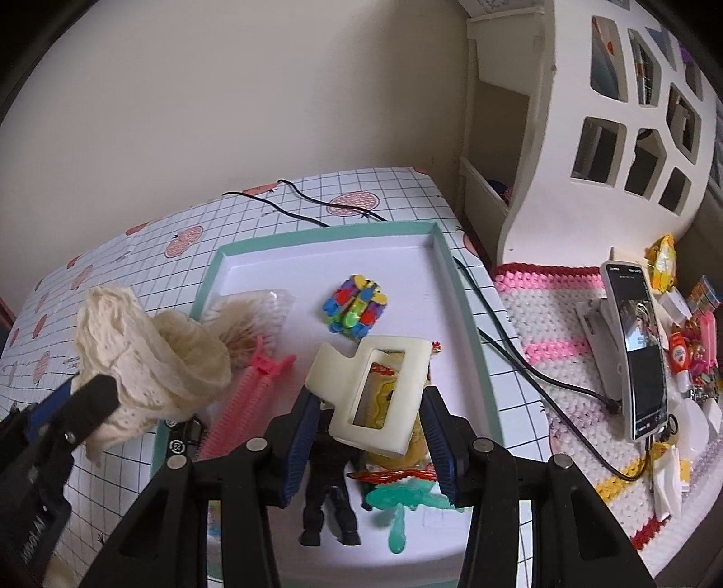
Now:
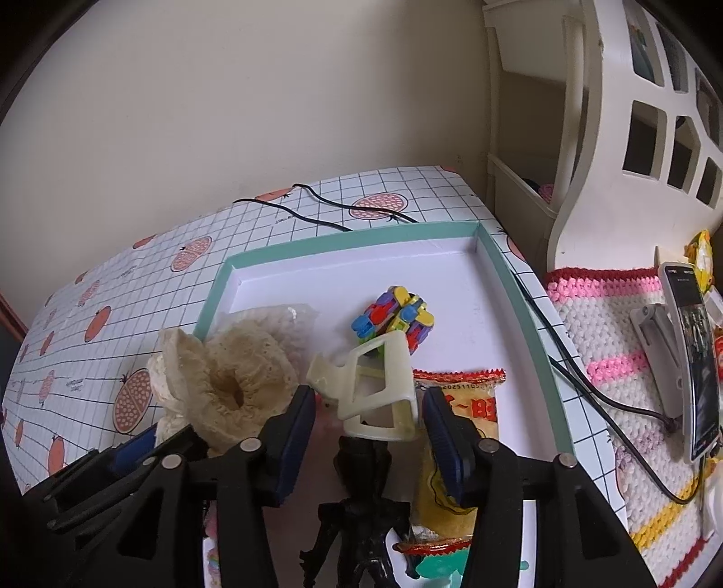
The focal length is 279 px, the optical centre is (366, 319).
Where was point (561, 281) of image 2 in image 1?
[508, 274]
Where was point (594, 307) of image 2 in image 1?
[539, 298]
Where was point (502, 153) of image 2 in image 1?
[474, 156]
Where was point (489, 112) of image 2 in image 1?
[463, 118]
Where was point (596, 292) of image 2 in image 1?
[543, 285]
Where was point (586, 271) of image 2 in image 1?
[533, 266]
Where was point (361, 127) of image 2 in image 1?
[343, 129]
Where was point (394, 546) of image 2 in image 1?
[349, 474]
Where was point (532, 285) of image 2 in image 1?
[481, 277]
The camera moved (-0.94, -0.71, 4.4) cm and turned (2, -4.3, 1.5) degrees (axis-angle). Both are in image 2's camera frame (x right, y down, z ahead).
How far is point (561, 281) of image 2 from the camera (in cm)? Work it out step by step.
Same point in image 1: (508, 274)
Lens distortion: too large to triangulate
Estimated depth: about 19.5 cm
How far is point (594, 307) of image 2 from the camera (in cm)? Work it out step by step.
Same point in image 1: (539, 298)
Lens distortion: too large to triangulate
Estimated depth: about 18.5 cm
